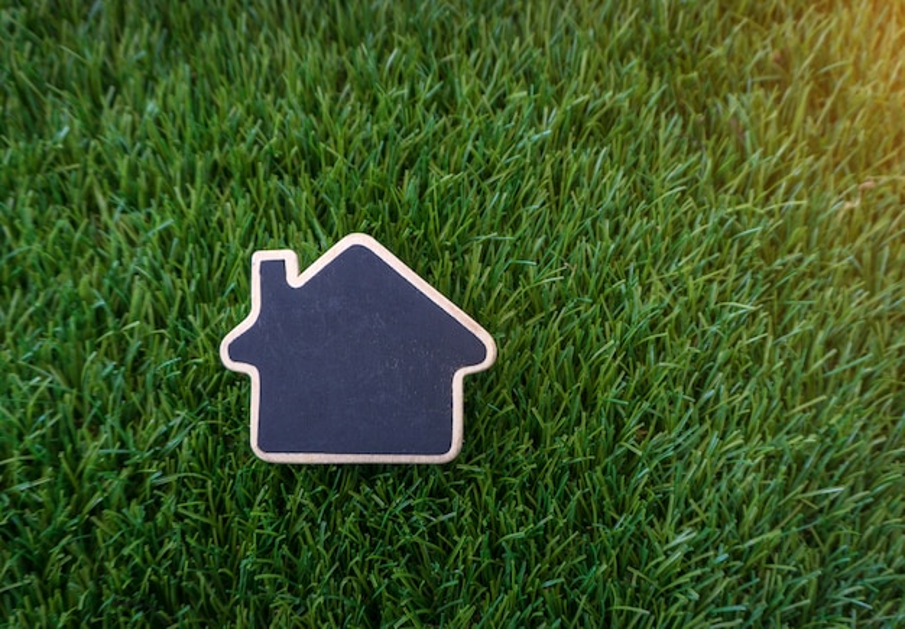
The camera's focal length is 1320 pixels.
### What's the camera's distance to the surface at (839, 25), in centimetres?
The camera sees the surface at (839, 25) at a depth of 54.2 cm.

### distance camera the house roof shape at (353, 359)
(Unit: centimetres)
Looking through the camera, the house roof shape at (353, 359) is about 44.9 cm away.

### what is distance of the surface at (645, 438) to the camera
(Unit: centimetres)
The estimated depth of the surface at (645, 438) from the camera is 46.1 cm.

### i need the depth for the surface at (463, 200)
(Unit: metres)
In camera coordinates, the surface at (463, 200) has a depth of 0.490 m.

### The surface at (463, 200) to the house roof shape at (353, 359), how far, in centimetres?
The direct distance between the surface at (463, 200) and the house roof shape at (353, 359) works out to 8.0 cm.

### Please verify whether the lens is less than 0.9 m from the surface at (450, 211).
yes

